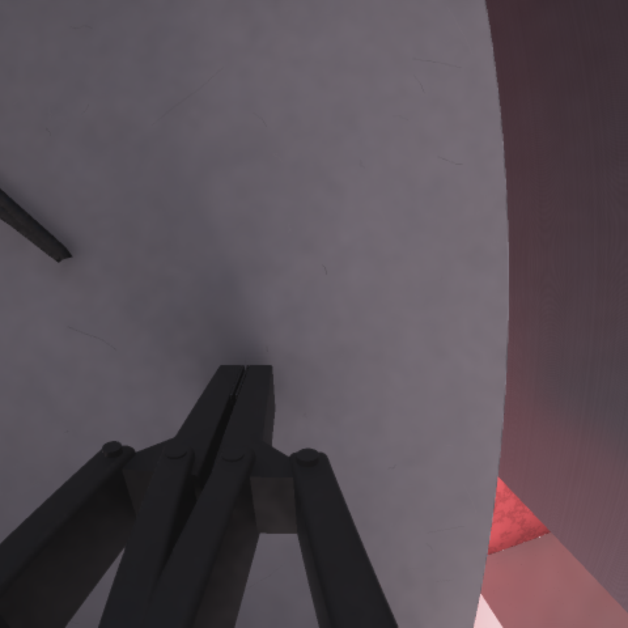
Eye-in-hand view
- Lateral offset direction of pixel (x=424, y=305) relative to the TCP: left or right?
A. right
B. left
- A
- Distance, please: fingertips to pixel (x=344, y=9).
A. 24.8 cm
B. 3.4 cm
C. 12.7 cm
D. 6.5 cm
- C
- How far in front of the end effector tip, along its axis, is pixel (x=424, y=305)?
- 1.5 cm
